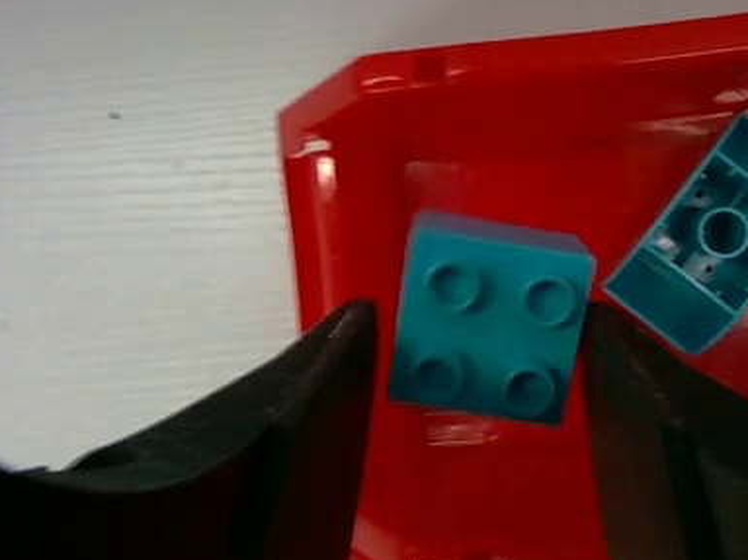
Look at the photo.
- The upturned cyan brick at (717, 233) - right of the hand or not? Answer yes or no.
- Yes
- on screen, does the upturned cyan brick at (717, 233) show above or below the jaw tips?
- In the photo, the upturned cyan brick at (717, 233) is above the jaw tips.
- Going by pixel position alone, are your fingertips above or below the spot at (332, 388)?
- In the image, the fingertips are above the spot at (332, 388).
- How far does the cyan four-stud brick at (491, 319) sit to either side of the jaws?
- The lateral offset of the cyan four-stud brick at (491, 319) from the gripper fingertips is 0.3 cm right.
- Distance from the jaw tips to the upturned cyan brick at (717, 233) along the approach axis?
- The axial distance from the jaws to the upturned cyan brick at (717, 233) is 4.4 cm.
